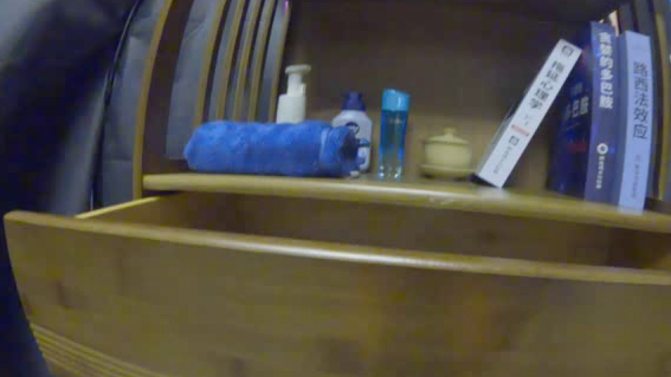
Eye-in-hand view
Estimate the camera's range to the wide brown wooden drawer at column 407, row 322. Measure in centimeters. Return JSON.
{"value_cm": 12.9}
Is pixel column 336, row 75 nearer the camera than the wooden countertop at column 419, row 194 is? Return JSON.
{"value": false}
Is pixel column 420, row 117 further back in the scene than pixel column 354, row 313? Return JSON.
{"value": true}
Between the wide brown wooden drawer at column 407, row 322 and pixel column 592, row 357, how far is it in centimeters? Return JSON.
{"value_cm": 7.9}
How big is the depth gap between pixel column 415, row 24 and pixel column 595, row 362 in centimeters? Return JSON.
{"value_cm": 50.4}
